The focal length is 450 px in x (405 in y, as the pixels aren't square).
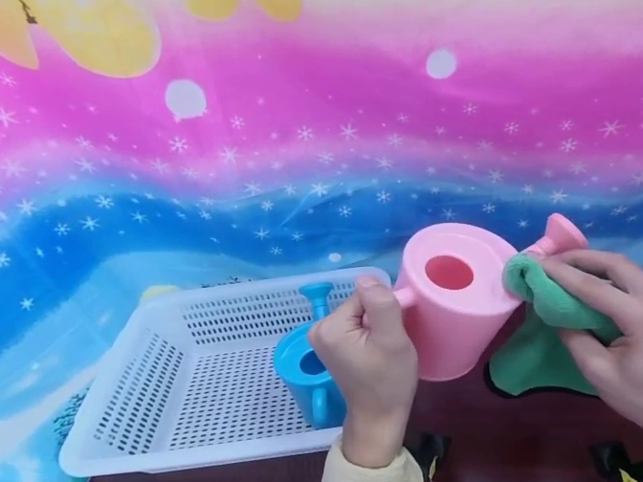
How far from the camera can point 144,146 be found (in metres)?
0.490

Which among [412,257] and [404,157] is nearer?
[412,257]

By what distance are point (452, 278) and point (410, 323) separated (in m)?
0.052

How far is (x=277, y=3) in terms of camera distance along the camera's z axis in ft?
1.359

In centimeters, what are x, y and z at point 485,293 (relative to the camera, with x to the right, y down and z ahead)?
(11.2, 3.9, 29.3)

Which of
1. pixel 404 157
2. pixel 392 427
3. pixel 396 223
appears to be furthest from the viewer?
pixel 396 223

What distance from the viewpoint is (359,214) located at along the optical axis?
578mm

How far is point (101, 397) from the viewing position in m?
0.534

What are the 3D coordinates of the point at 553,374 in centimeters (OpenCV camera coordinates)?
(18.6, 12.0, 33.1)

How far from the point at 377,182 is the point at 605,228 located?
297 mm

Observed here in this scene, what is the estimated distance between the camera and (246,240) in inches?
23.21

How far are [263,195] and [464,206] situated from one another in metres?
0.239

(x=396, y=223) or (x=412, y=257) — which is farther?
(x=396, y=223)

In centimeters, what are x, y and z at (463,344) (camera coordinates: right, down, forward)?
(10.7, 8.8, 32.5)

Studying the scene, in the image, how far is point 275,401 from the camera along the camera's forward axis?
580 mm

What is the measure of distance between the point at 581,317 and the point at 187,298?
20.97 inches

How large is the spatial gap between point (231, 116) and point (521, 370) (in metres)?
0.396

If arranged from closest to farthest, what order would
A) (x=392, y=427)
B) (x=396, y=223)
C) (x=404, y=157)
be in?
(x=392, y=427), (x=404, y=157), (x=396, y=223)

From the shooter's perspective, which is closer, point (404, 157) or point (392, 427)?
point (392, 427)

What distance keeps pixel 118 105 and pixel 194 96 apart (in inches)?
2.59

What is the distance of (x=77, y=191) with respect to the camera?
0.581m

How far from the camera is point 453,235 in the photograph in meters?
0.323

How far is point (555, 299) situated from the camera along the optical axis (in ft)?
0.858
